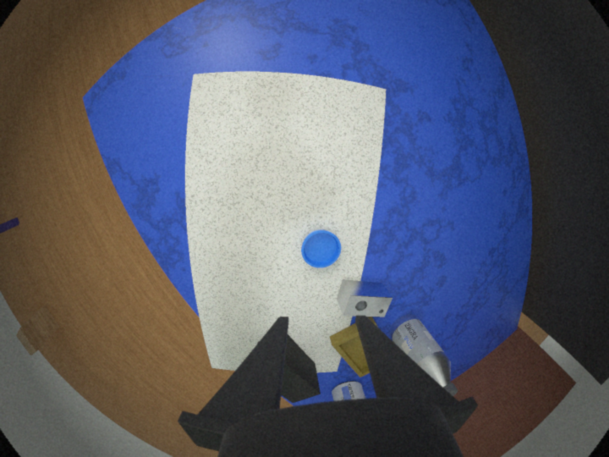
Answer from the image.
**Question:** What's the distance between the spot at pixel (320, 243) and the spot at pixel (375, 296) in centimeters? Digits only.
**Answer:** 10.0

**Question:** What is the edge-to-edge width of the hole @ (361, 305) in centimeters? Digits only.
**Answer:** 1.7

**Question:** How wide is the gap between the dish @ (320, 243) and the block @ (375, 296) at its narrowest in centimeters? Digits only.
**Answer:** 3.6

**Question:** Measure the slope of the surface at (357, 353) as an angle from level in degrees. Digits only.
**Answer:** 0

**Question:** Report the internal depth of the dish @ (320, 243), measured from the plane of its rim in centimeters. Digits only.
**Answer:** 0.8

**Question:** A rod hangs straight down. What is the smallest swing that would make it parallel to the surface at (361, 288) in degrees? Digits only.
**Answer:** 0

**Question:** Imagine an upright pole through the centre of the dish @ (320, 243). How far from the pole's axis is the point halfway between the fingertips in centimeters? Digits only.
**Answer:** 2.6

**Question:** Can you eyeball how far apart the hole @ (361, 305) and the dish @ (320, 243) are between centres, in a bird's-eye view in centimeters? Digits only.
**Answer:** 8.6

